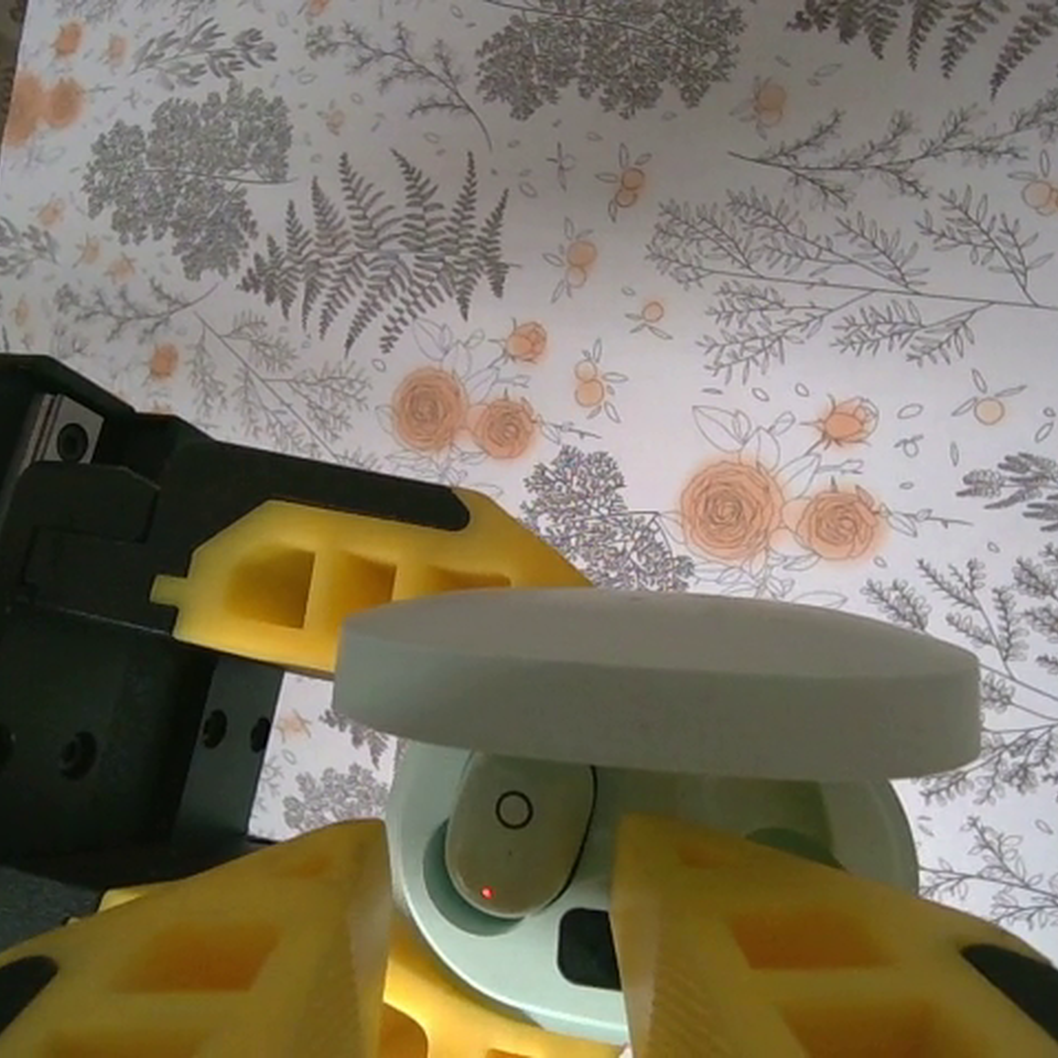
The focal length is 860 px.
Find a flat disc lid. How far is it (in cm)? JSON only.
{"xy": [653, 684], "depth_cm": 6.4}
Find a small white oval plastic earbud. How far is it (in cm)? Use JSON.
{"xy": [512, 834], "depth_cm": 9.3}
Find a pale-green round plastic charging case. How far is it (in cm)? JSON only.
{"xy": [532, 986], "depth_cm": 9.5}
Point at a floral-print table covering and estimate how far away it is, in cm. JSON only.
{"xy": [926, 265], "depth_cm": 31.7}
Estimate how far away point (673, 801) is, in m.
0.10
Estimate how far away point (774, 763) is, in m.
0.06
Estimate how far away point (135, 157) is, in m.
0.50
